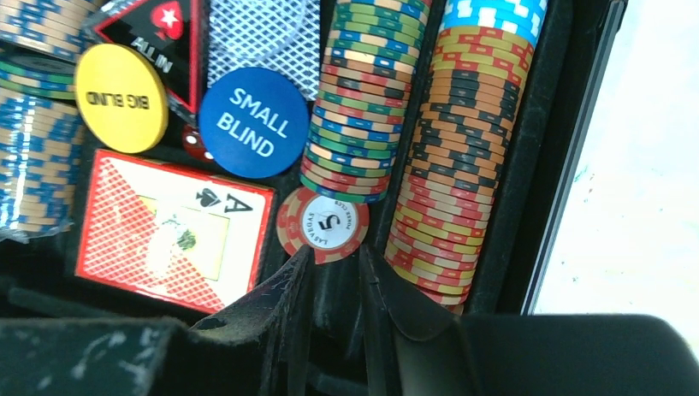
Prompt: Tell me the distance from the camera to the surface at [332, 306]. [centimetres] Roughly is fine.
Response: 18

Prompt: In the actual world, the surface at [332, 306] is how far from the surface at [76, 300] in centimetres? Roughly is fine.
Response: 12

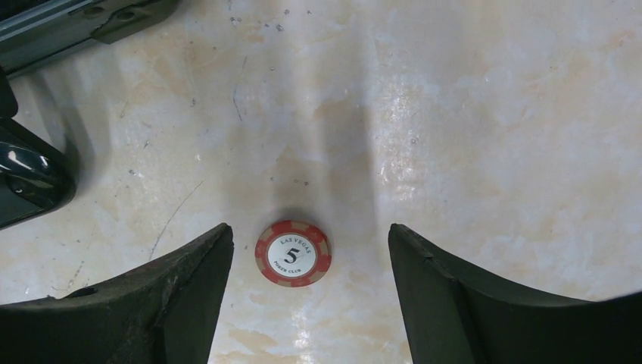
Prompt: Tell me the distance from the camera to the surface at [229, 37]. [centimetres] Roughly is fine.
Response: 15

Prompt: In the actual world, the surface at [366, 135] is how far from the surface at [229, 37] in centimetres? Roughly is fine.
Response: 8

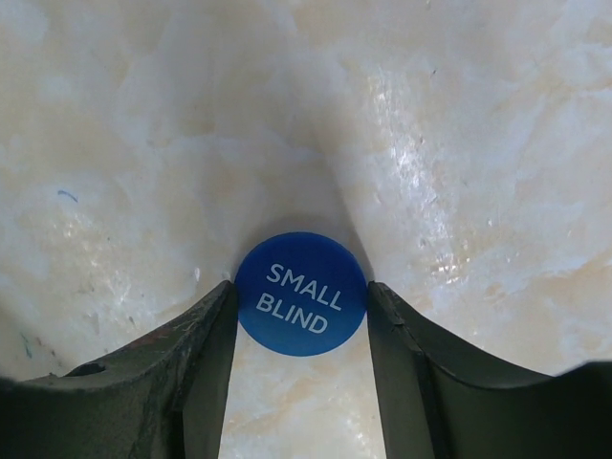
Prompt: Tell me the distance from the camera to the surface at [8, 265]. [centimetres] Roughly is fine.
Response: 15

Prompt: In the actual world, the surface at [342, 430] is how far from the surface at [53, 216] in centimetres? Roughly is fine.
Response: 14

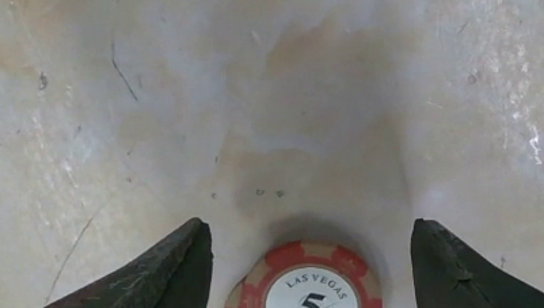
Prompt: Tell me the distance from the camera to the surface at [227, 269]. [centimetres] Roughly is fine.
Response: 17

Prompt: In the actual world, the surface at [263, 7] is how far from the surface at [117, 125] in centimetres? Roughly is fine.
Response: 5

